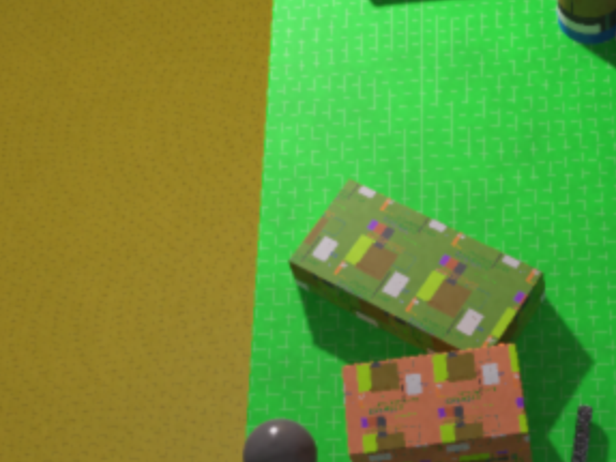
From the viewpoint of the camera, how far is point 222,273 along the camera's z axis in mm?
2215

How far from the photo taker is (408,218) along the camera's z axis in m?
1.231

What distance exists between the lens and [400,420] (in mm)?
1095

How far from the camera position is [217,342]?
2.157 metres

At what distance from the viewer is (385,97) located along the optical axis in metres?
1.346
